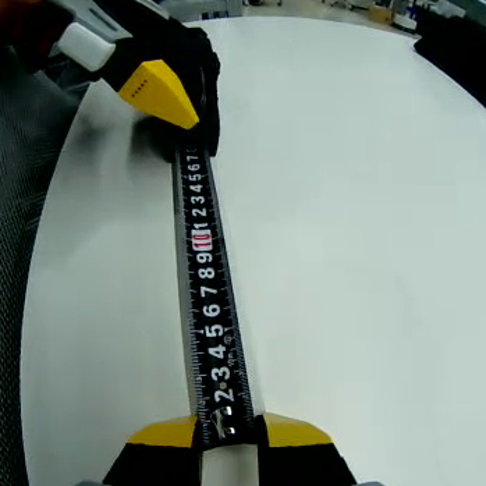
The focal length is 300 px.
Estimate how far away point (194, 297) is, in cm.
13.6
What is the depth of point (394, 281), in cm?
15.1
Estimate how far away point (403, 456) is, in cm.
10.9
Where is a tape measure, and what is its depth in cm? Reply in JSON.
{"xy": [215, 354], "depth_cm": 12.5}
